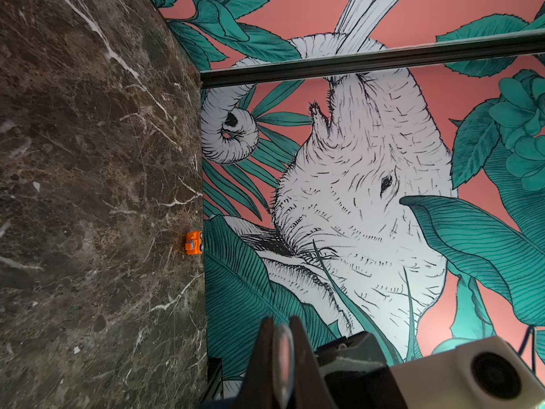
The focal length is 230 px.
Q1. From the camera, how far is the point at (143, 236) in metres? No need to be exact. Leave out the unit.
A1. 0.35

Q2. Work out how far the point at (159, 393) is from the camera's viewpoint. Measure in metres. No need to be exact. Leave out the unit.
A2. 0.37

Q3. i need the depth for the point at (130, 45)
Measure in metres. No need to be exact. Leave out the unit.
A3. 0.34

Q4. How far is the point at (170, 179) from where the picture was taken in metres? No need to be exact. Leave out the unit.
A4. 0.43

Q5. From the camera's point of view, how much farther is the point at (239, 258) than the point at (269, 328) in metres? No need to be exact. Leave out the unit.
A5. 0.55

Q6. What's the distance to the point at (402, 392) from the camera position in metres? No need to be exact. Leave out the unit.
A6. 0.15

